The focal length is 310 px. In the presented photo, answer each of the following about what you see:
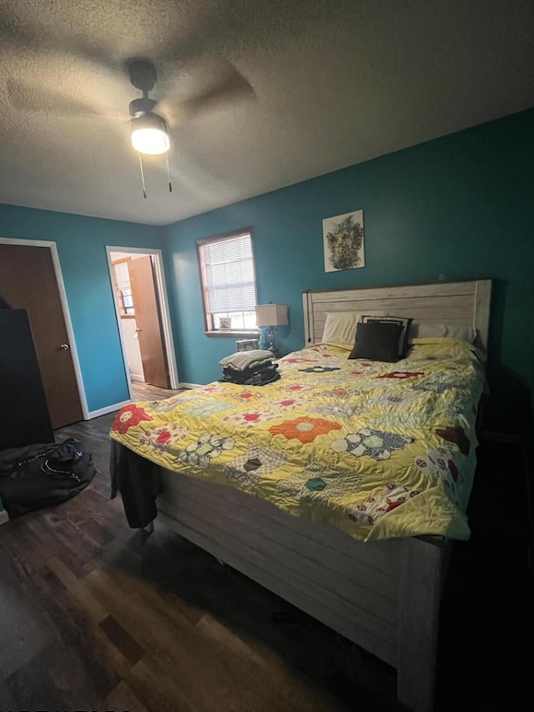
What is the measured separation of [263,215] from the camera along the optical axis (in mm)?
3746

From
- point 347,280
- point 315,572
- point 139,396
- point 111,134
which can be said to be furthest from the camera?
point 139,396

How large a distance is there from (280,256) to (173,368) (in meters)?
2.53

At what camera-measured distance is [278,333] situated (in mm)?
3893

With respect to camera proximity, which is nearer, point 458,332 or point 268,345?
point 458,332

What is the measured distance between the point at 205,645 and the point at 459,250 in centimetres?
318

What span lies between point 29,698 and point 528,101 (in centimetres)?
411

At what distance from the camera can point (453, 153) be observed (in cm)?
259

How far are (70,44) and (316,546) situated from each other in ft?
7.73

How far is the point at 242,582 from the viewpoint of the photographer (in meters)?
1.46

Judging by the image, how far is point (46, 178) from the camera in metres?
2.70

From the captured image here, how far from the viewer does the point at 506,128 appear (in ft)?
7.81

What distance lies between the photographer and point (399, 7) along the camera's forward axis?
1.36 meters

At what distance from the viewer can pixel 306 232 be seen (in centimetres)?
349

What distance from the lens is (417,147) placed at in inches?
107

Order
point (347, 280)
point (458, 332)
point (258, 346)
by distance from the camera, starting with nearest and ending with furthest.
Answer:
point (458, 332) → point (347, 280) → point (258, 346)

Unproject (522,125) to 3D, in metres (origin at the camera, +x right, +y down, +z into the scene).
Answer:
(1.86, -1.67, 2.33)

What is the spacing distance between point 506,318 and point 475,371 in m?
0.85

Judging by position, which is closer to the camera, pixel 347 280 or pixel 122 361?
pixel 347 280

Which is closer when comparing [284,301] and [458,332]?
[458,332]

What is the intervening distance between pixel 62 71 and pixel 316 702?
2873mm

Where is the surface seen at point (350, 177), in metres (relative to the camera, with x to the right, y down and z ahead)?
(0.82, -1.76, 3.11)

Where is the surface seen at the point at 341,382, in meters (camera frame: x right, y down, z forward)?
(0.49, 0.18, 2.06)
